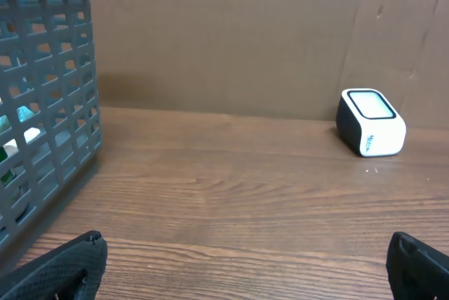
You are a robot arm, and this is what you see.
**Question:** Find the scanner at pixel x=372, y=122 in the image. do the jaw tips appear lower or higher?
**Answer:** lower

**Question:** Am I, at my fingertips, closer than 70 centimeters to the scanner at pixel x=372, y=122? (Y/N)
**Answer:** Y

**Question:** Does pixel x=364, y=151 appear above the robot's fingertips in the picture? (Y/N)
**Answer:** Y

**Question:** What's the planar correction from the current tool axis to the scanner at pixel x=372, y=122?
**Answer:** right by 22.0 centimeters, then down by 8.8 centimeters

